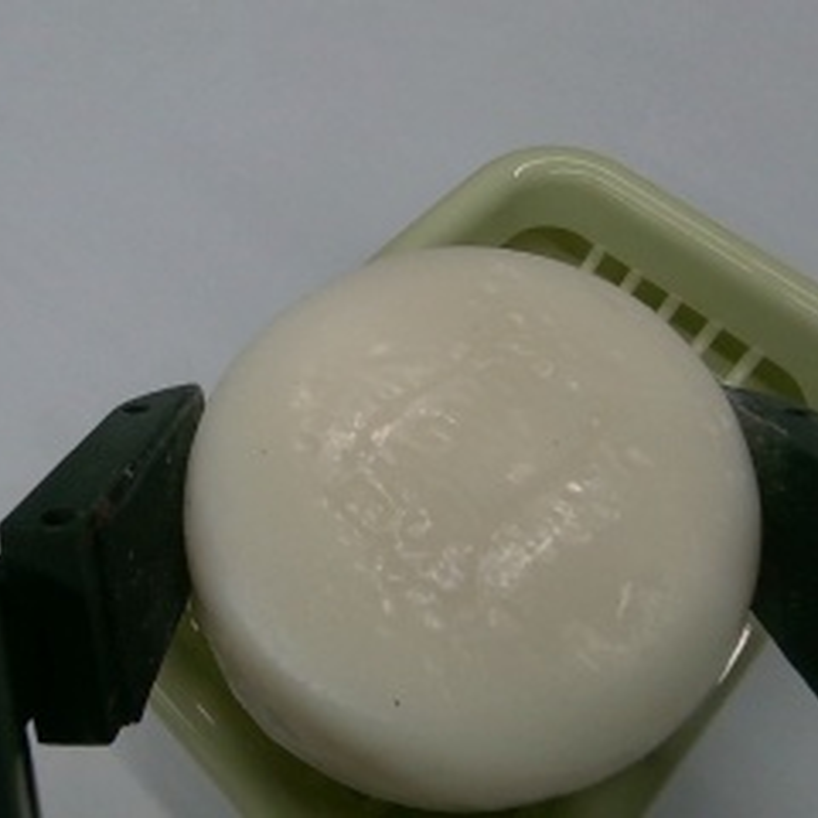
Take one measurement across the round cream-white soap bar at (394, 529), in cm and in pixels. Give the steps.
Actual size ≈ 5.9 cm
Endpoints: (189, 529), (758, 529)
Size in the image = 758 - 189 = 569 px
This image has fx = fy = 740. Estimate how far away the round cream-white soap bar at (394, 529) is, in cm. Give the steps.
Depth = focal length · actual size / size in the image = 740 · 5.9 / 569 = 7.7 cm
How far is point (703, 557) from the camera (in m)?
0.072
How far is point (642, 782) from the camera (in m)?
0.104
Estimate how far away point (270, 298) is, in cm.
16.8
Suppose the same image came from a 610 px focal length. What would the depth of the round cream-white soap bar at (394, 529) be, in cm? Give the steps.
Depth = focal length · actual size / size in the image = 610 · 5.9 / 569 = 6.3 cm
